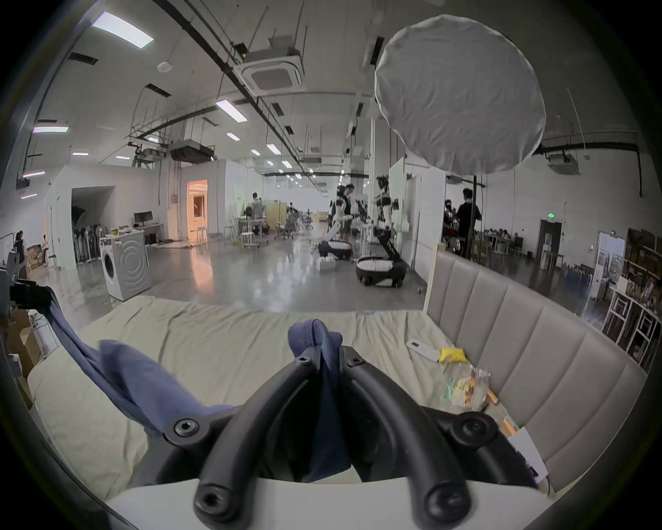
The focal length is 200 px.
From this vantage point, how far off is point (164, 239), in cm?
541.9 centimeters.
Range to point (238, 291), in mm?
2434 millimeters.
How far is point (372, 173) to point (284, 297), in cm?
473.7 centimeters.
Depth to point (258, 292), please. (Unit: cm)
243.3 centimeters.
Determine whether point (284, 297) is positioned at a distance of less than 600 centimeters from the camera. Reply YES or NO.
YES.
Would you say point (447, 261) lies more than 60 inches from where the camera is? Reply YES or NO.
NO.
